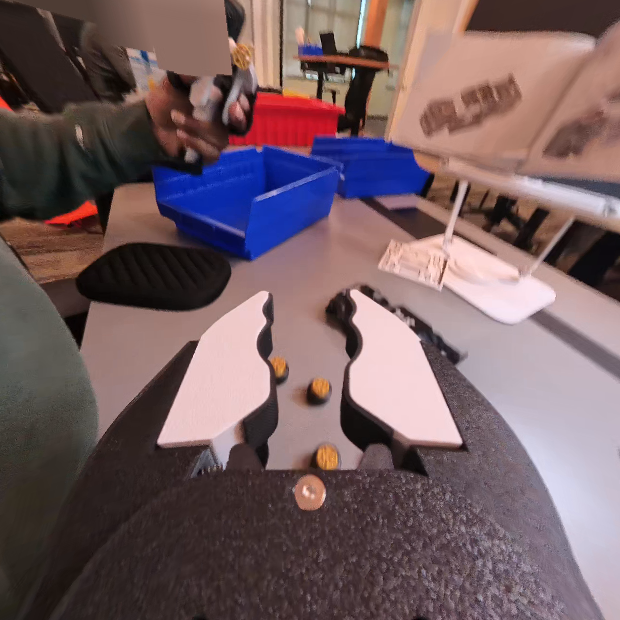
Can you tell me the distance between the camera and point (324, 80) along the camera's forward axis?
3718 millimetres

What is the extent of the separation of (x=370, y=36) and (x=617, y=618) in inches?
202.52

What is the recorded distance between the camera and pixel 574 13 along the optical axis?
27.5cm

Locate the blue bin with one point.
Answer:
(248,198)

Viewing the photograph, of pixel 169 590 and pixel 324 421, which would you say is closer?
pixel 169 590

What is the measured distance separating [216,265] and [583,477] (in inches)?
17.92

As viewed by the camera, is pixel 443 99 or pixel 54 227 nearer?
pixel 443 99

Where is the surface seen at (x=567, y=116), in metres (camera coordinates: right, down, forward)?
(0.267, -0.200, 0.269)

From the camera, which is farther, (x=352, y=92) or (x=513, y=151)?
(x=352, y=92)

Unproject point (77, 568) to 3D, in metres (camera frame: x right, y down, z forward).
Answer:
(-0.039, 0.043, 0.044)

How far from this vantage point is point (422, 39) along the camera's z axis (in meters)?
4.21

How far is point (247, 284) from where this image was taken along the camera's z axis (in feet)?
1.24

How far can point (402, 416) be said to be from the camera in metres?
0.07

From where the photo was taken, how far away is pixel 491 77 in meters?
0.32

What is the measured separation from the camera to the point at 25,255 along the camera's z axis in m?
1.54

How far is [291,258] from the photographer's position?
0.44 metres

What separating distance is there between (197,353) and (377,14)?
508.7 centimetres

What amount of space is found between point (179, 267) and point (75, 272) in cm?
159.8
